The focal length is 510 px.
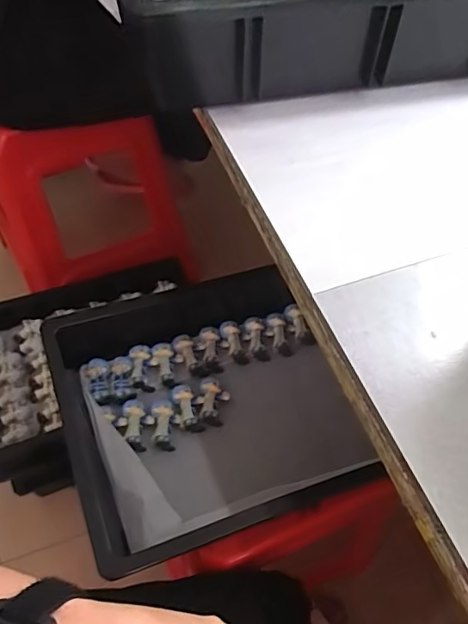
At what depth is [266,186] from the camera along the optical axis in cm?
47.0

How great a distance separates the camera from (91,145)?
107.6 cm

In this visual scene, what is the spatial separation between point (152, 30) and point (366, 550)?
86.1 cm

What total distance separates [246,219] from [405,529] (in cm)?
87.7

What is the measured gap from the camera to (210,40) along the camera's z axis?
0.471 meters

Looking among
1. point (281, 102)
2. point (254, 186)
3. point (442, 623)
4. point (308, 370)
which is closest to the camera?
point (254, 186)

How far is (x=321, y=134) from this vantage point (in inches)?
20.15

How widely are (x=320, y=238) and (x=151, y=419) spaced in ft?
1.056

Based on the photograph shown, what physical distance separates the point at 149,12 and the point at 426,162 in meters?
0.259

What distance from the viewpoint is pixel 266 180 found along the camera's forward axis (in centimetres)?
47.5

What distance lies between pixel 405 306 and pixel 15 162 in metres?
0.898

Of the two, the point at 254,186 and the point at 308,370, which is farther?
the point at 308,370

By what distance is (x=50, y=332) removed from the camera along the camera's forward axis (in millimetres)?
632

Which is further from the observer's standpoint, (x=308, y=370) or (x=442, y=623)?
(x=442, y=623)

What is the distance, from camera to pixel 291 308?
2.356ft

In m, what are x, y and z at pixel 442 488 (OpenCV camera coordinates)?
(0.138, 0.117, 0.301)

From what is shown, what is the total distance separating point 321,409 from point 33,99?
698 millimetres

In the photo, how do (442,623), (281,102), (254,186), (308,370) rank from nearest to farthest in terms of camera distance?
1. (254,186)
2. (281,102)
3. (308,370)
4. (442,623)

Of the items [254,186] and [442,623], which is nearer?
[254,186]

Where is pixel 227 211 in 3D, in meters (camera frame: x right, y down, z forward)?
(0.003, -0.228, 1.409)

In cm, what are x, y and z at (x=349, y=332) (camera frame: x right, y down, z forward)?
(9.0, 2.0, 37.9)

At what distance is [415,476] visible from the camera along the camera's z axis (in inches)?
12.15

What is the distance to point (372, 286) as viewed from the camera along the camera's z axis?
1.341 ft
